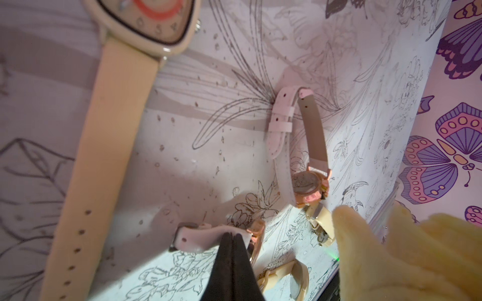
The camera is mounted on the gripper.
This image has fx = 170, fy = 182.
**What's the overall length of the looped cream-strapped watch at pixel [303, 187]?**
approx. 7.5 centimetres

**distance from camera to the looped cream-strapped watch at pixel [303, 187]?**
approx. 12.2 centimetres

